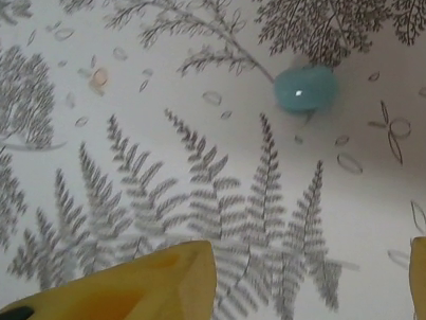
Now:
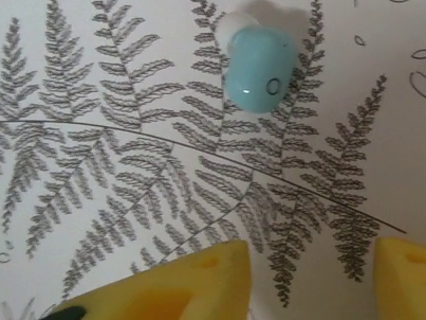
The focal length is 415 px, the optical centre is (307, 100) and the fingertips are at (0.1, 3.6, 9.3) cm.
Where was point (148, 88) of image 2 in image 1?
[164, 202]
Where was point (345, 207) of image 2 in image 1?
[315, 259]
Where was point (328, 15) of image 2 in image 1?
[272, 125]
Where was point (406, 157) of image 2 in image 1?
[347, 215]
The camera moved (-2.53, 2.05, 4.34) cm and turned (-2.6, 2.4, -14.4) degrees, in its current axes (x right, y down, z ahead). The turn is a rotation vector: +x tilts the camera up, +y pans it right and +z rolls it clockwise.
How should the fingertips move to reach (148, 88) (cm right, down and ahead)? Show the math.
Same point in image 1: (164, 202)
Lens distortion: small
With the camera's turn undone = (164, 202) rotated by (2.6, -2.4, 14.4) degrees = (127, 143)
Disparity in y = 143 - 88 = 55 px
Pixels from centre = 143 - 100 = 43 px
Depth = (focal length * move down - pixels from centre * move ahead) / disparity = (415 * 2.05 - 43 * 4.34) / 55 = (850.75 - 186.62) / 55 = 664.13 / 55 = 12.1 cm
Right of the camera = (x - centre x) * depth / focal length = (148 - 307) * 12.1 / 415 = -4.6 cm
Down from the camera = (y - centre y) * depth / focal length = (88 - 100) * 12.1 / 415 = -0.3 cm
Offset = (right, down, depth) - fingertips = (-4.6, -0.3, 12.1) - (0.1, 3.6, 9.3) = (-4.7, -3.9, 2.8) cm
If I closed now, would that point be between the fingertips? no
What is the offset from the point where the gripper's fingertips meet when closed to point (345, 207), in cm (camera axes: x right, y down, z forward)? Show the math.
Same point in image 1: (315, 259)
Lens distortion: small
With the camera's turn undone = (315, 259) rotated by (2.6, -2.4, 14.4) degrees = (261, 233)
Disparity in x = 261 - 345 = -84 px
Pixels from centre = 261 - 307 = -46 px
Depth = (focal length * move right - pixels from centre * move ahead) / disparity = (415 * (-2.53) - (-46) * 4.34) / (-84) = (-1049.95 - (-199.64)) / (-84) = -850.31 / (-84) = 10.1 cm
Right of the camera = (x - centre x) * depth / focal length = (345 - 307) * 10.1 / 415 = 0.9 cm
Down from the camera = (y - centre y) * depth / focal length = (207 - 100) * 10.1 / 415 = 2.6 cm
Offset = (right, down, depth) - fingertips = (0.9, 2.6, 10.1) - (0.1, 3.6, 9.3) = (0.8, -1.0, 0.8) cm
If I closed now, would that point be between the fingertips? maybe
